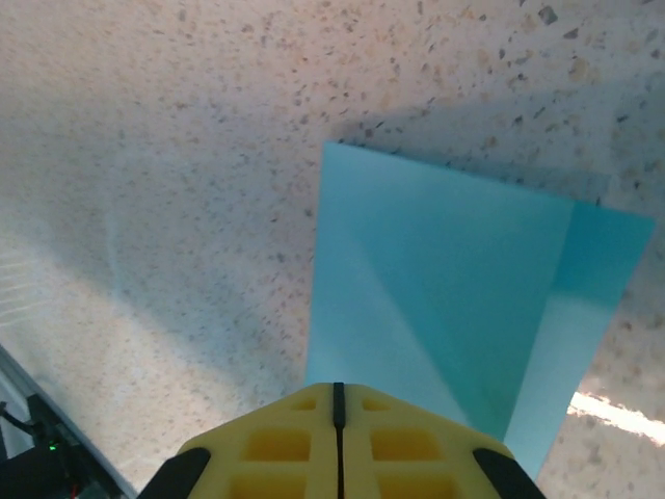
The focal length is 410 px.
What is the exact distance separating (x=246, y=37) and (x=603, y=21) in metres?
0.123

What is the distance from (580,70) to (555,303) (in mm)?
60

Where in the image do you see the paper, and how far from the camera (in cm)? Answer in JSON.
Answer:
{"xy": [447, 281], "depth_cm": 13.1}

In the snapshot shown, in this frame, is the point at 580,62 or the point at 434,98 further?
the point at 434,98

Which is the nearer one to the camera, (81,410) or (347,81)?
(347,81)

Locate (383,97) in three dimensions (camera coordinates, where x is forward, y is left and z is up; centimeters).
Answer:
(13.2, -1.6, 5.1)

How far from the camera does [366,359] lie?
0.159 metres

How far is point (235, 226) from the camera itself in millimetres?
191

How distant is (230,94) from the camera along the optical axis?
0.571 feet

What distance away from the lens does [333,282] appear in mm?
161

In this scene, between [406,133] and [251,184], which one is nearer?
[406,133]

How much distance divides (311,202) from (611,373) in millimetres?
111

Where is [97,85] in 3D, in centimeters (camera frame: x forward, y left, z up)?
(24.1, 14.2, 10.1)

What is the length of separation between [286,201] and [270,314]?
0.181ft

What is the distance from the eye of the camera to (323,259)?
0.162 m

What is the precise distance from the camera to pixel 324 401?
0.259 feet

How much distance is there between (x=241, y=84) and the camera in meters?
0.169

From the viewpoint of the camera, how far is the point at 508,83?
109mm
